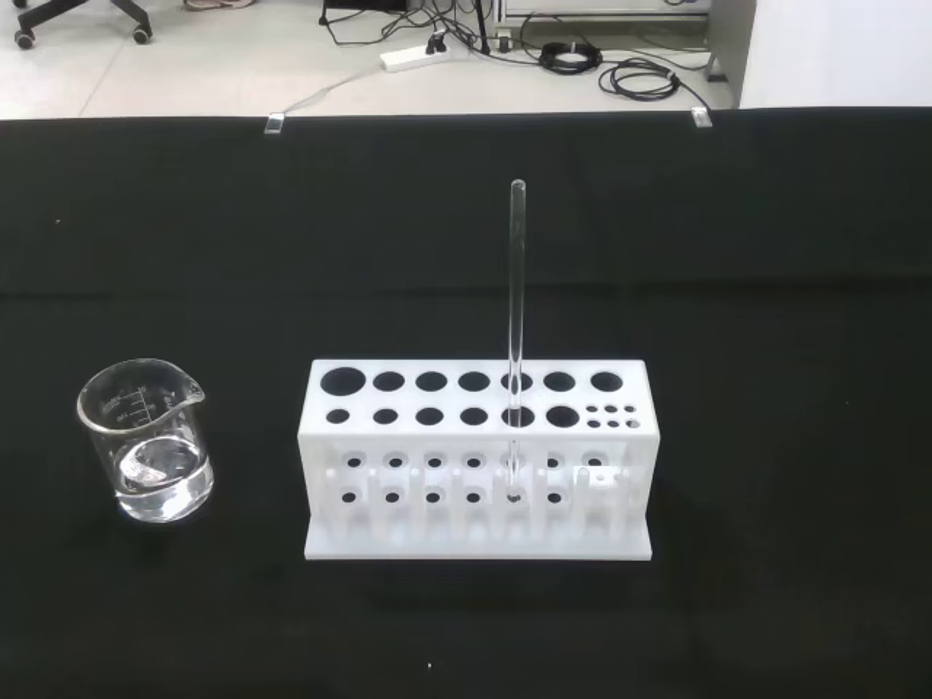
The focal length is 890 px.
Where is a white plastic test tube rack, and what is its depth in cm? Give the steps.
Position in the image: (402, 437)
Opposite edges: (302, 459), (654, 459)
Span in pixels = 654 - 302 = 352 px
True span: about 22.7 cm
Depth = focal length * true span / span in pixels = 890 * 22.7 / 352 = 57.4 cm
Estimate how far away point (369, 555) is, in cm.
59.2
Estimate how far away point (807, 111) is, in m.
1.06
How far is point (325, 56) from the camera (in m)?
2.82
